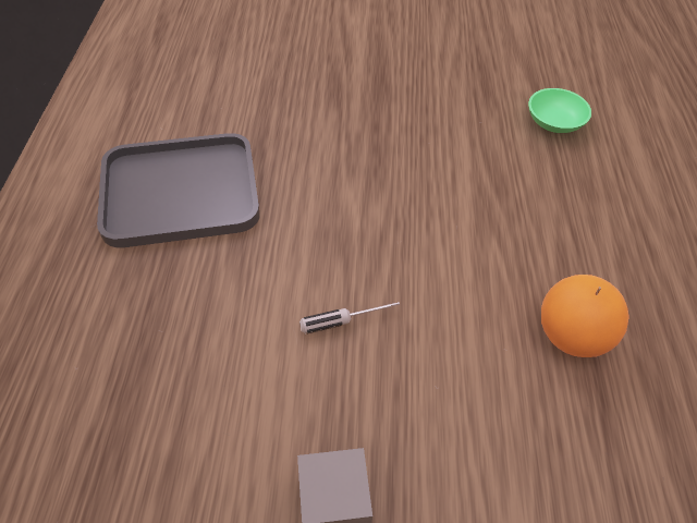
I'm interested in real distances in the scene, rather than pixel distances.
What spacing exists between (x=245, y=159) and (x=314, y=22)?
12.63 inches

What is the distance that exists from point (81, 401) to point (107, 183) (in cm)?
27.5

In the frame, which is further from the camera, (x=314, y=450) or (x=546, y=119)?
(x=546, y=119)

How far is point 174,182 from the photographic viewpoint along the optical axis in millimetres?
759

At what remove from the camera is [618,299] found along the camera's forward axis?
1.914ft

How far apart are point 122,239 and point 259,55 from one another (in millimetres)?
381

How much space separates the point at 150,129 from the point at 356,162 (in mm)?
273

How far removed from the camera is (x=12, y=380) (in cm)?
60.1

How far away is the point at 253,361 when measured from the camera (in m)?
0.617

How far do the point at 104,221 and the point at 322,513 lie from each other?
1.362 feet

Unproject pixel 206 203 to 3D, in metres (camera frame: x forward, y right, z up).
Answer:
(0.739, -0.166, 0.068)

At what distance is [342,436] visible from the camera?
0.572 metres

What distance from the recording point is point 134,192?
74.8 centimetres

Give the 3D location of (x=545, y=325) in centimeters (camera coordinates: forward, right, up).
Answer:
(60.6, 19.1, -6.2)

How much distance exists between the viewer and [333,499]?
48.5 cm

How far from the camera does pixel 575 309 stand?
0.577m

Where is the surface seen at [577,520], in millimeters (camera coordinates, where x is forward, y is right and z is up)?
(529, 195, -220)

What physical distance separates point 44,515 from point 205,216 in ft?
1.121

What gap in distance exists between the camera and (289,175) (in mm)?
773
